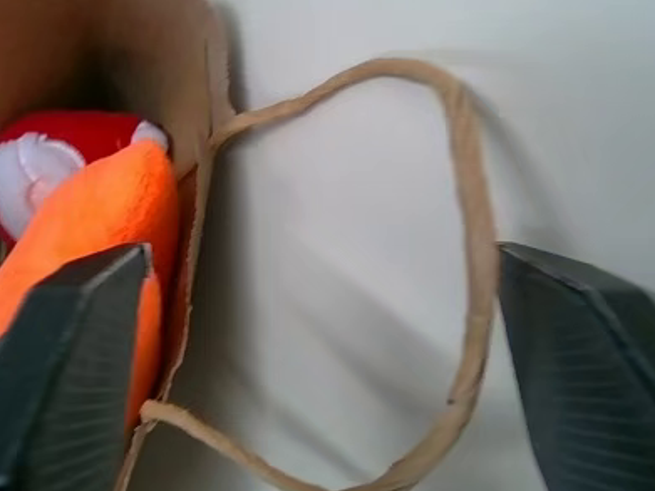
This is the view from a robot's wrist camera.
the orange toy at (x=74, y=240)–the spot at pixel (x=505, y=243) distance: 9.3 cm
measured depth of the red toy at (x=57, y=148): 18.8 cm
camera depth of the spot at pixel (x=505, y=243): 10.0 cm
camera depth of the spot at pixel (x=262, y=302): 16.6 cm
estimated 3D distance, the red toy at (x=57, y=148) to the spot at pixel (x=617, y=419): 16.6 cm
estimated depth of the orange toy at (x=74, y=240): 14.4 cm
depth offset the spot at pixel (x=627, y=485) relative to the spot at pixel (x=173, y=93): -12.3 cm
